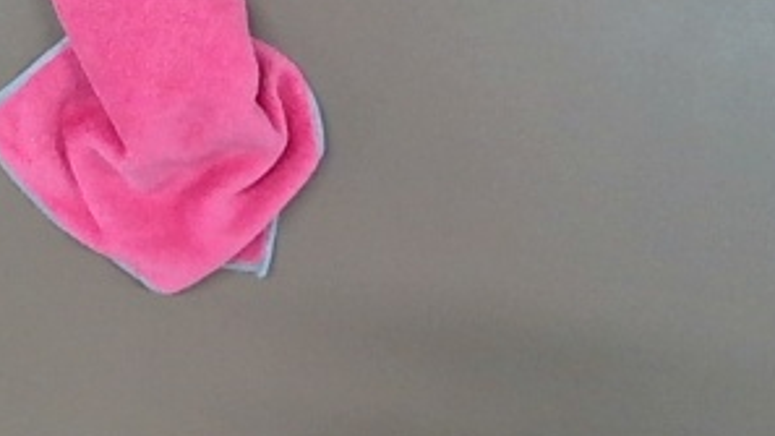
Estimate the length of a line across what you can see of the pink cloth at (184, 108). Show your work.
Real size ≈ 16.6 cm
Opposite edges: (48, 55), (317, 161)
Size in pixels = √((317 - 48)² + (161 - 55)²) = 289 px
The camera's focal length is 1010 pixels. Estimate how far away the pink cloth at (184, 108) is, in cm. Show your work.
Distance = focal length × real size / size in pixels = 1010 × 16.6 / 289 = 58.0 cm
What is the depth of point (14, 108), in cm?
58.4
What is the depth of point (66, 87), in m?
0.581
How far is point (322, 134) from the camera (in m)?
0.595
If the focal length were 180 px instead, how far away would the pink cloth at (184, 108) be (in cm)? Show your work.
Distance = focal length × real size / size in pixels = 180 × 16.6 / 289 = 10.3 cm
